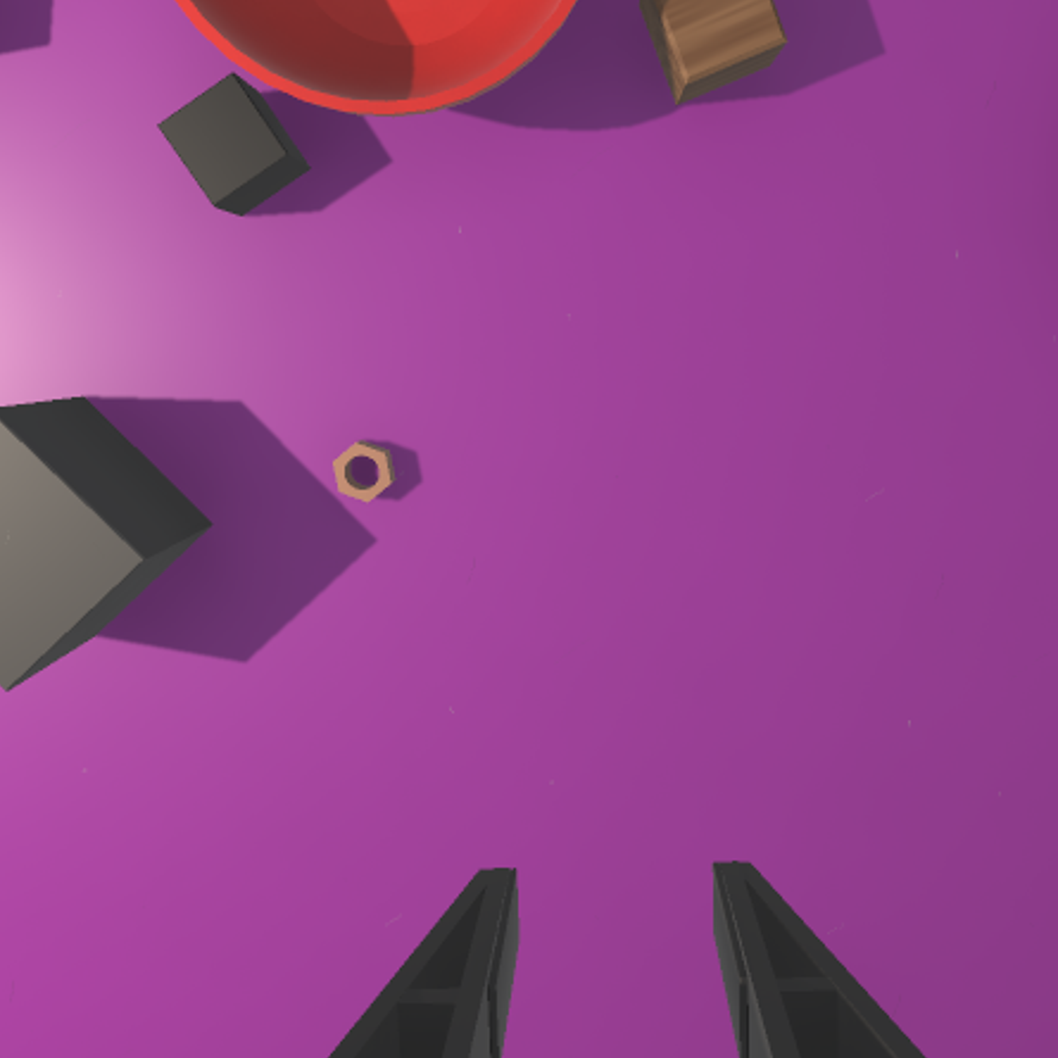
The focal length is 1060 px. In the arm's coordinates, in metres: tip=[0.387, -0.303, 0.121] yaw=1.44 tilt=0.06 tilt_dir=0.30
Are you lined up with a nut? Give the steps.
Nut: pixel (353, 483)
Spot straight below the gripper: (590, 544)
Gap right in the picture ≈ -0.071 m
Gap up in the picture ≈ 0.022 m
Picture right, in the arm's axes = (cos(yaw), sin(yaw)) = (cos(1.44), sin(1.44)) = (0.130, 0.991)
Picture up, in the arm's axes = (-sin(yaw), cos(yaw)) = (-0.991, 0.130)
Move = gap right * picture right + gap up * picture up = -0.071 * (0.130, 0.991) + 0.022 * (-0.991, 0.130) = (-0.031, -0.068) m
Goal = tip + move = (0.387, -0.303) + (-0.031, -0.068) = (0.356, -0.371) m
Distance to move = sqrt((-0.031)^2 + (-0.068)^2) = 0.075 m
Lined up (within 0.02 m)? 0.075 >= 0.02, so no
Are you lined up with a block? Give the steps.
Block: pixel (32, 536)
Spot straight below the gripper: (590, 544)
Gap right in the picture ≈ -0.144 m
Gap up in the picture ≈ 0.017 m
Picture right, in the arm's axes = (cos(yaw), sin(yaw)) = (cos(1.44), sin(1.44)) = (0.130, 0.991)
Picture up, in the arm's axes = (-sin(yaw), cos(yaw)) = (-0.991, 0.130)
Move = gap right * picture right + gap up * picture up = -0.144 * (0.130, 0.991) + 0.017 * (-0.991, 0.130) = (-0.036, -0.140) m
Goal = tip + move = (0.387, -0.303) + (-0.036, -0.140) = (0.351, -0.443) m
Distance to move = sqrt((-0.036)^2 + (-0.140)^2) = 0.145 m
Lined up (within 0.02 m)? 0.145 >= 0.02, so no
